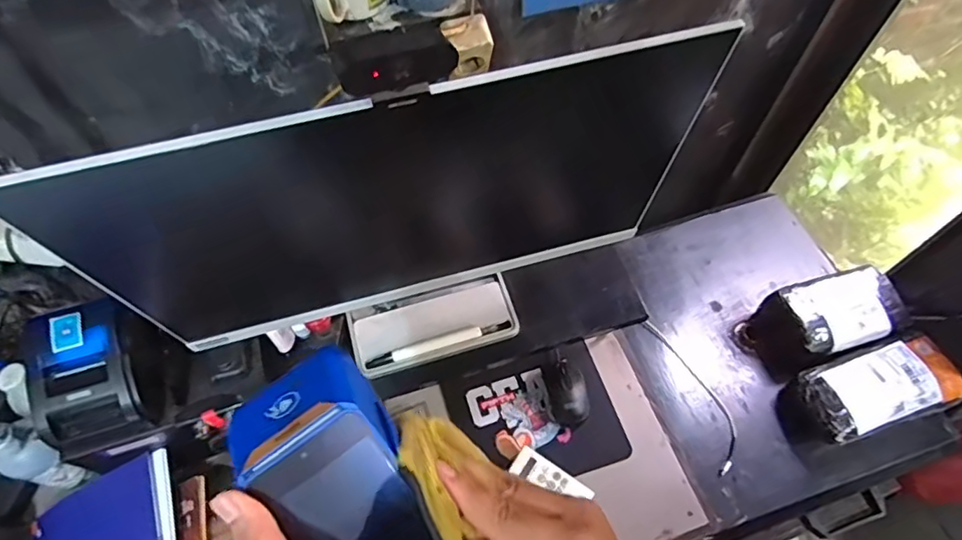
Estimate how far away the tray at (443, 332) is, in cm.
75.0
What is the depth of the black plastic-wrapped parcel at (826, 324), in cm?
93.3
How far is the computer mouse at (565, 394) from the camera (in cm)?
82.3
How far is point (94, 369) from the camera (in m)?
0.60
